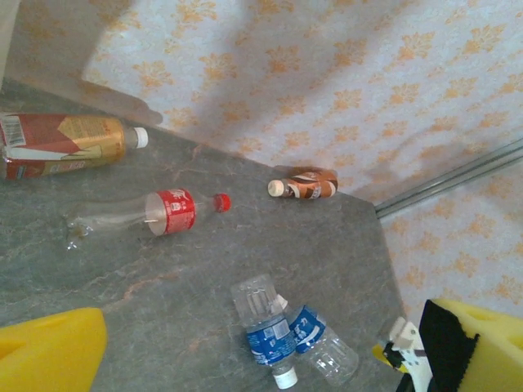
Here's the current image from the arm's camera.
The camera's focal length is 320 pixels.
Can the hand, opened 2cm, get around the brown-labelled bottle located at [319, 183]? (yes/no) no
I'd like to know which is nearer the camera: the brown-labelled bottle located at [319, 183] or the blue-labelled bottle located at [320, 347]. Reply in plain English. Between the brown-labelled bottle located at [319, 183] and the blue-labelled bottle located at [320, 347], the one closer to the camera is the blue-labelled bottle.
